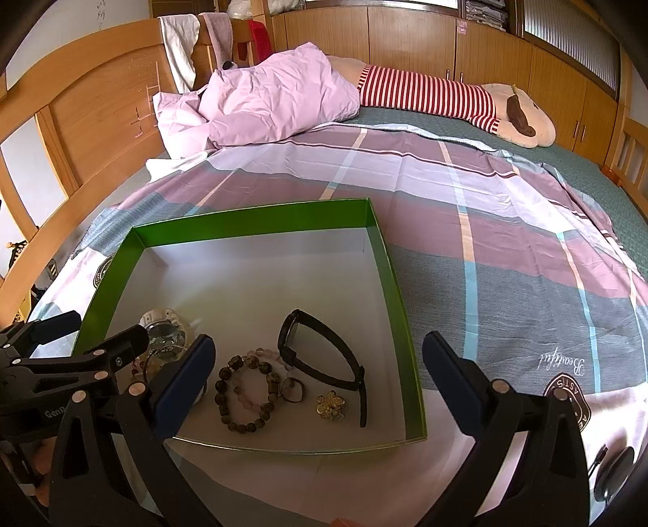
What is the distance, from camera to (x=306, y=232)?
0.252 meters

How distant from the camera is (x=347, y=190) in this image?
1.212 feet

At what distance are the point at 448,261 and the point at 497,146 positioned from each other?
570 mm

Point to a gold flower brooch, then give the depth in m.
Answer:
(330,405), 0.160 m

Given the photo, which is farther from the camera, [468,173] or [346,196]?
[468,173]

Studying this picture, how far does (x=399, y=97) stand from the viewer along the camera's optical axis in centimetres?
70.7

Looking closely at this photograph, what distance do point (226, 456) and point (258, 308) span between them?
144 millimetres

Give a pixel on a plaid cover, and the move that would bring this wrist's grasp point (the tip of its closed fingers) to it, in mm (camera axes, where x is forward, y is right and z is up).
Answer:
[506,251], offset (133, 244, 53)

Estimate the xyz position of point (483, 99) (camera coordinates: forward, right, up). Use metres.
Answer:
(0.595, 0.580, 0.587)

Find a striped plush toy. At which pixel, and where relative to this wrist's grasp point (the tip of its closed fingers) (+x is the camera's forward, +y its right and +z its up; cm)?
[445, 97], offset (52.4, 44.3, 62.9)

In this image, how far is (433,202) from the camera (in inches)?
13.36

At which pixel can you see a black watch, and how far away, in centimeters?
(324, 352), 20.4 centimeters

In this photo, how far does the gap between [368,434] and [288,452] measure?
0.085m

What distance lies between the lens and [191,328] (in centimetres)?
20.3

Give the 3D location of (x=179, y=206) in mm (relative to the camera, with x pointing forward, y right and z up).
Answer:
(381, -248, 102)

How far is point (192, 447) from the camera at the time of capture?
14.5cm

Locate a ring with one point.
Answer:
(292, 389)

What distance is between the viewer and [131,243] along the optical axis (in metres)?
0.229

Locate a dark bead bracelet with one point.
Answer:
[247, 391]

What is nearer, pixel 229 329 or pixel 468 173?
pixel 229 329

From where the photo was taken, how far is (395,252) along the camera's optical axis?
0.276 meters

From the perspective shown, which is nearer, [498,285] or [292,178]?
[498,285]

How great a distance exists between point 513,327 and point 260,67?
2.592ft
